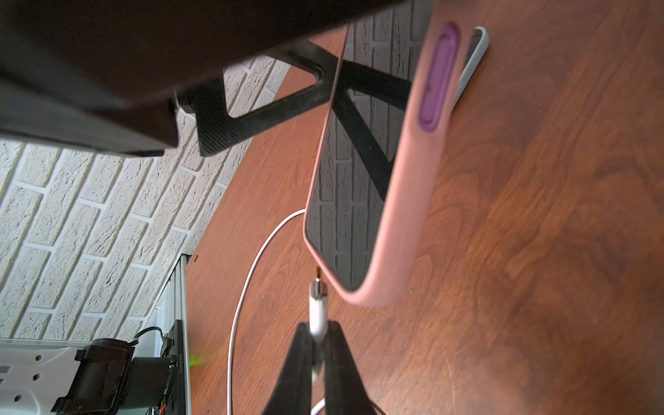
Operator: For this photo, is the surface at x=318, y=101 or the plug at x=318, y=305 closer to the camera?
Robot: The plug at x=318, y=305 is closest.
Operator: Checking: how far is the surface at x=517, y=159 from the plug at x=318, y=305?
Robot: The distance is about 15.4 centimeters.
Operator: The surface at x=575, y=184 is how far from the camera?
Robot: Roughly 12.4 centimeters from the viewpoint.
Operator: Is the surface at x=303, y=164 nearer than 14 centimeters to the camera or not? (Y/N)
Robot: N
